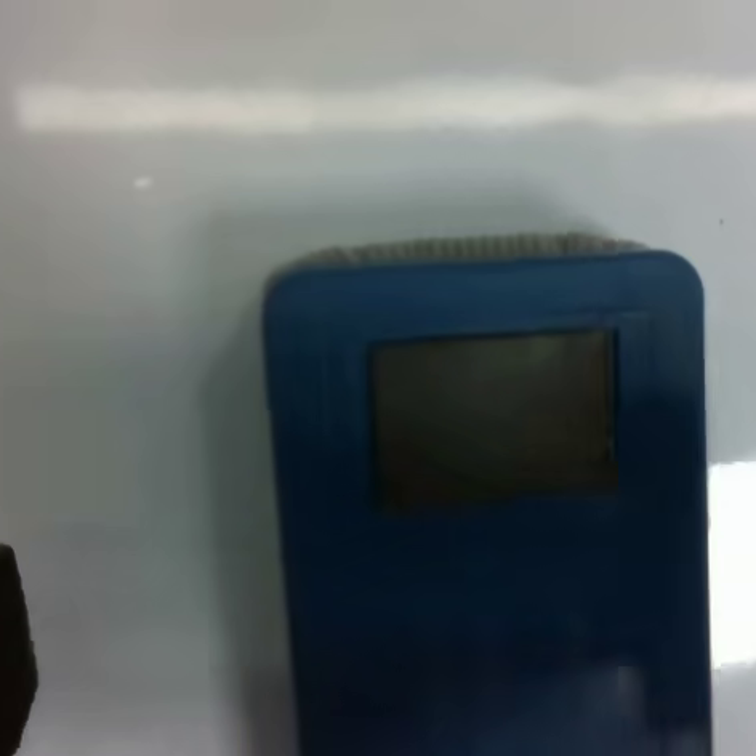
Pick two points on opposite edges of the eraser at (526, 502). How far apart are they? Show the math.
True span: about 5.4 cm
Edges: (277, 507), (705, 500)
Span in the image = sqrt((705 - 277)^2 + (507 - 500)^2) = 428 px
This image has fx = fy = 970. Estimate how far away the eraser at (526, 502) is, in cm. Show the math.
Distance = focal length * true span / span in the image = 970 * 5.4 / 428 = 12.2 cm
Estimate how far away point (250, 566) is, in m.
0.148
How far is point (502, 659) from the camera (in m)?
0.124
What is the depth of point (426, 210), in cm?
14.9
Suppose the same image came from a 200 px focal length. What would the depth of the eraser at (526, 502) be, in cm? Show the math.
Distance = focal length * true span / span in the image = 200 * 5.4 / 428 = 2.5 cm
